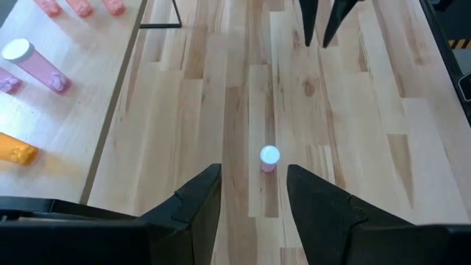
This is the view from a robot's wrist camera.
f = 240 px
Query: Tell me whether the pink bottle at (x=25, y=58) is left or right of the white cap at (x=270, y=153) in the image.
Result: left
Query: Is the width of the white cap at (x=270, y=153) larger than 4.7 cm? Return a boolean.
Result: false
